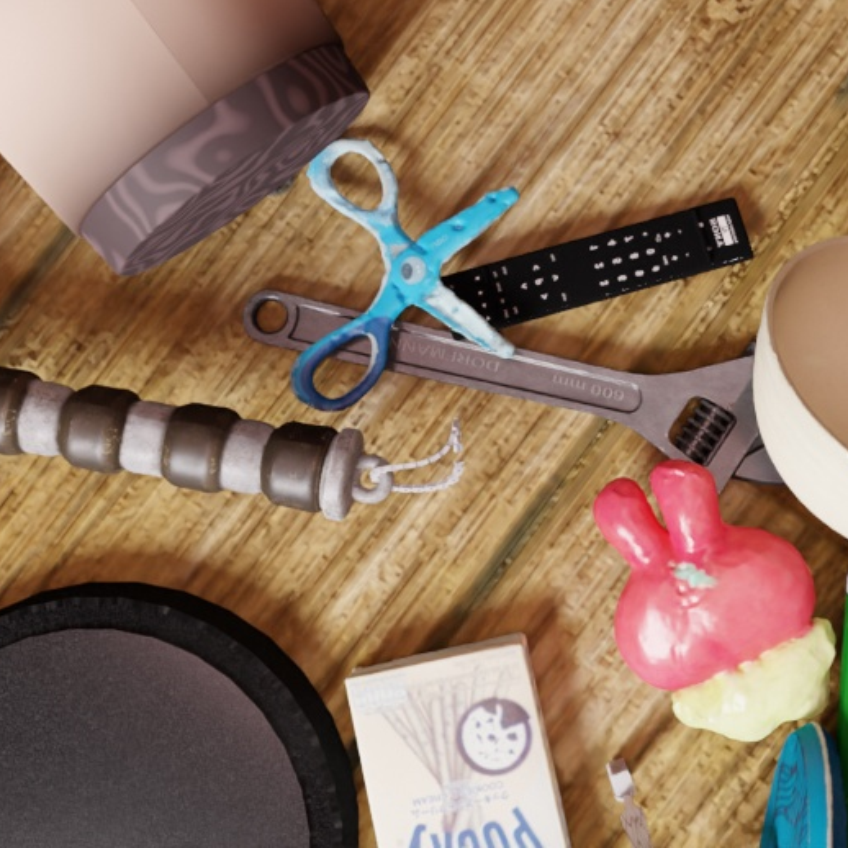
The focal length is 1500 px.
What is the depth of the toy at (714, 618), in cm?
65.5
